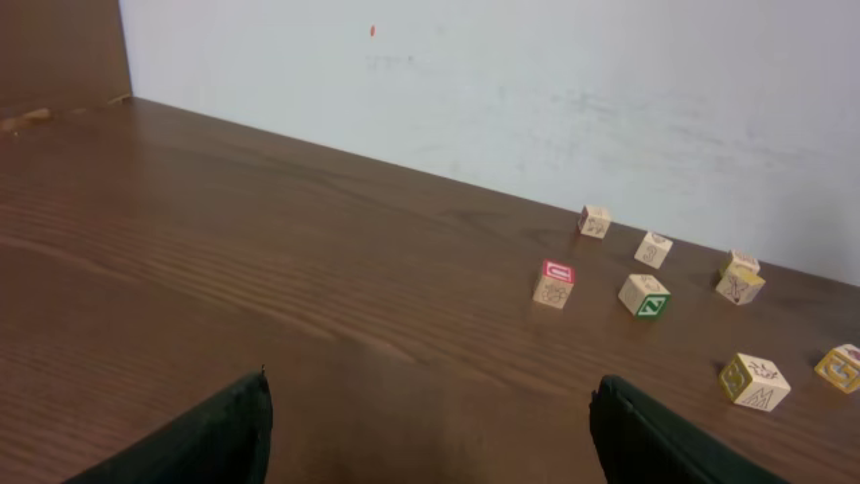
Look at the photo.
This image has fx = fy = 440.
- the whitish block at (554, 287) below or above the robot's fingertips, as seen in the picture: above
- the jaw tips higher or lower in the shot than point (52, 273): lower
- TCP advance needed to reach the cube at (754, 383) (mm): 185
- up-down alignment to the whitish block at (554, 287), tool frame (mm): down 145
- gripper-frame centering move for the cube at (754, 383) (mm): right 251 / down 176
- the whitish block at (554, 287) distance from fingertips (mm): 333
